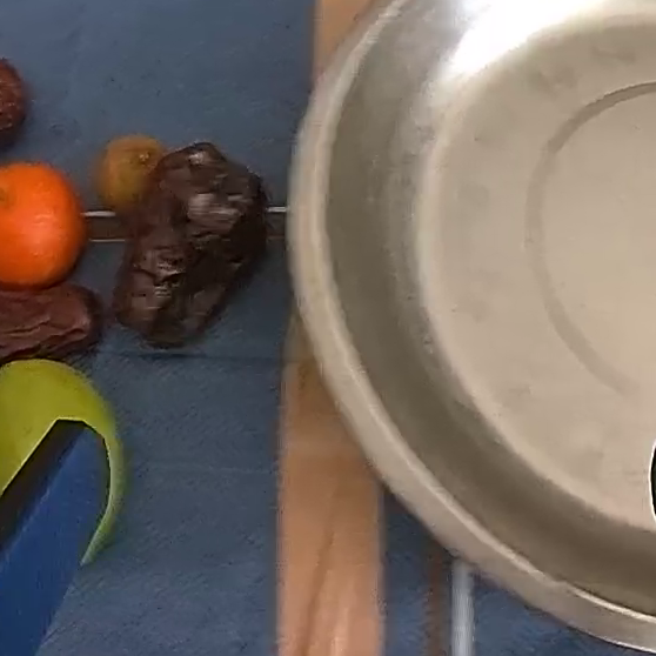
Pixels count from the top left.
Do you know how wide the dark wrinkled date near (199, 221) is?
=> 1.4 inches
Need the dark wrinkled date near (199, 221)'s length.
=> 2.0 inches
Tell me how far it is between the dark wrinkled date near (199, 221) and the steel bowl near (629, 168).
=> 5.0 inches
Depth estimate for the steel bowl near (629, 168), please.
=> 8.3 inches
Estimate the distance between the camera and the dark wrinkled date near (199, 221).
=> 7.1 inches
